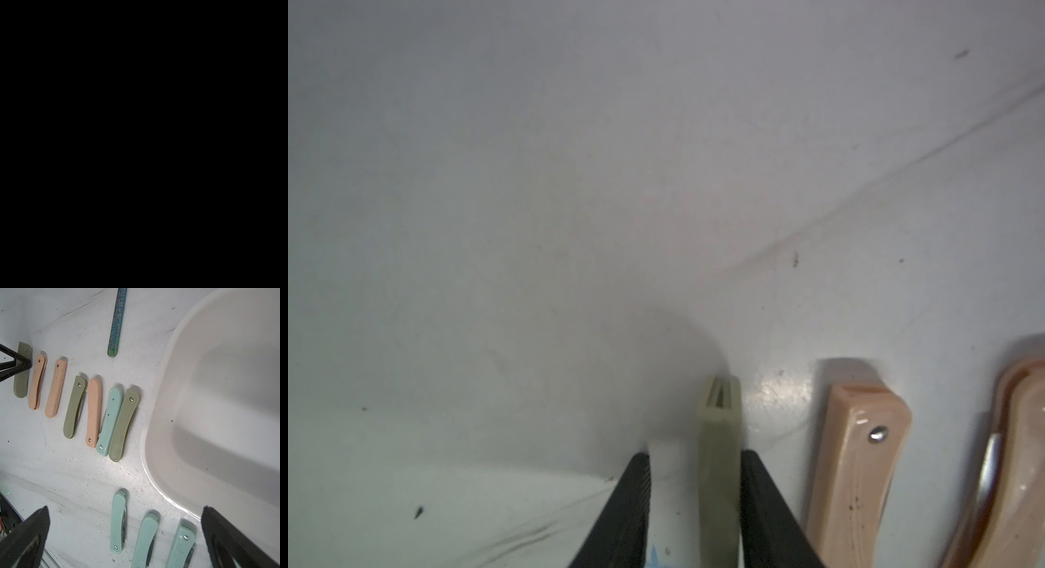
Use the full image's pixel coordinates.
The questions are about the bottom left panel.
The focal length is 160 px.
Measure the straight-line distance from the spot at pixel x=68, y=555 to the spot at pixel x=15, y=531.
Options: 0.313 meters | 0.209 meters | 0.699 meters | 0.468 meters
0.313 meters
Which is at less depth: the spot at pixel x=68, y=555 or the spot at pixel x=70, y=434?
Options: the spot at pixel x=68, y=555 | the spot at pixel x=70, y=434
the spot at pixel x=70, y=434
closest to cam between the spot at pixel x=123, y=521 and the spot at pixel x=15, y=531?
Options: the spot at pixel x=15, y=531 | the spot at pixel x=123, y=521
the spot at pixel x=15, y=531
